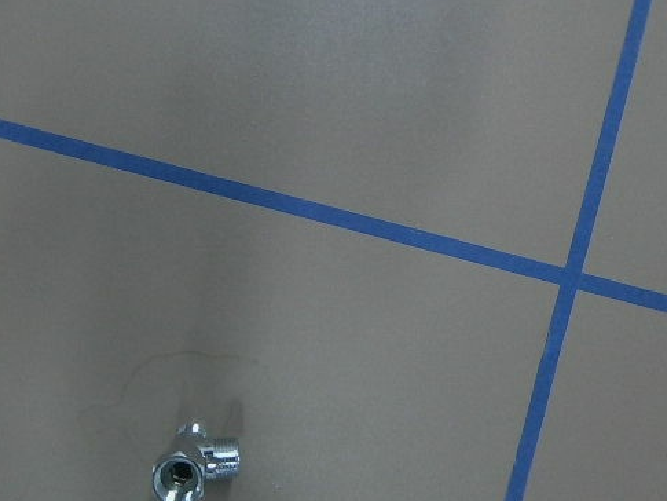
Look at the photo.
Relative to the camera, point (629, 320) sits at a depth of 38 centimetres.
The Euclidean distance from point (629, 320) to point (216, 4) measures 30 centimetres.
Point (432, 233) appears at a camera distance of 37 centimetres.
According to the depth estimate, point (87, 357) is 35 centimetres from the camera.
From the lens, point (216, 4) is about 35 centimetres away.
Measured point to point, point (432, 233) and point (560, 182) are 8 centimetres apart.
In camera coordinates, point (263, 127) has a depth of 36 centimetres.
